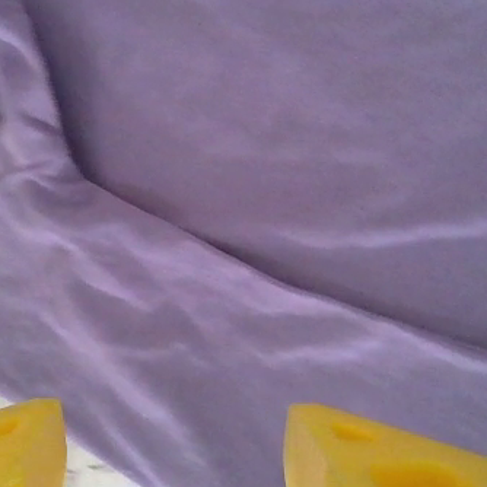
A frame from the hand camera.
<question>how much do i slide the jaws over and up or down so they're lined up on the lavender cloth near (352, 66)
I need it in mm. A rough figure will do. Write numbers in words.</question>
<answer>Right fifty-three millimetres, up thirty-eight millimetres</answer>
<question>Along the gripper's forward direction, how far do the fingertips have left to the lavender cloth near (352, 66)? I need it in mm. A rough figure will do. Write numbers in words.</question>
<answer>One hundred seven millimetres</answer>
